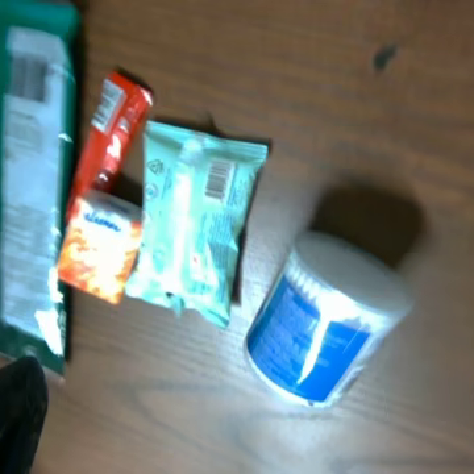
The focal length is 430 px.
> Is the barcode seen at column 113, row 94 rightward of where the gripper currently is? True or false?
false
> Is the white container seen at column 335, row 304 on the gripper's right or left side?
right
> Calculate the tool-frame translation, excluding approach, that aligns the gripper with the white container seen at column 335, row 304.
4.3 centimetres right and 5.8 centimetres down
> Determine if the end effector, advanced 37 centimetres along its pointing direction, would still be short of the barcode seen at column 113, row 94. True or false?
false
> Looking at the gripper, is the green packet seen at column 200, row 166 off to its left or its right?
left
